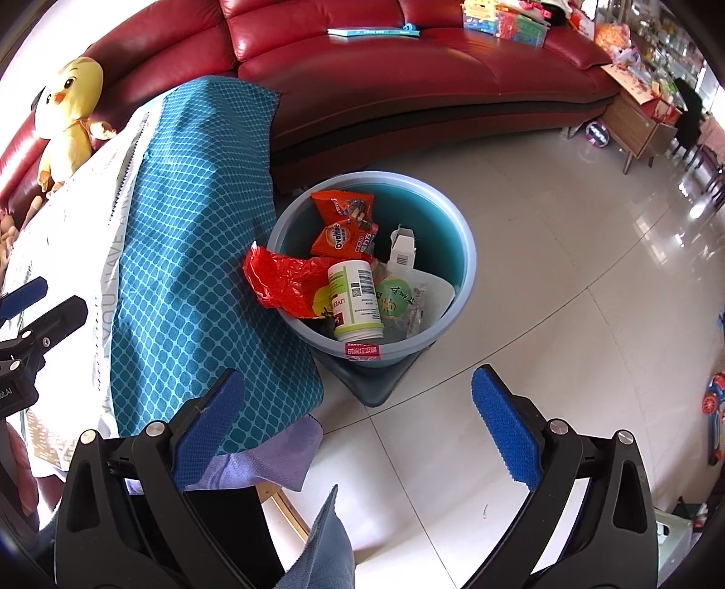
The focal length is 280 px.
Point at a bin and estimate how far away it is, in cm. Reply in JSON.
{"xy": [469, 254], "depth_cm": 27.8}
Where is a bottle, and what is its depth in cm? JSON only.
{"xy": [356, 299], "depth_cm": 28.8}
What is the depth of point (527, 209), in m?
0.818
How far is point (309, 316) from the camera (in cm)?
27.5
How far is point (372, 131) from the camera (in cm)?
65.2
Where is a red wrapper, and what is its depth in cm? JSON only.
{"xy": [277, 281], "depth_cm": 26.2}
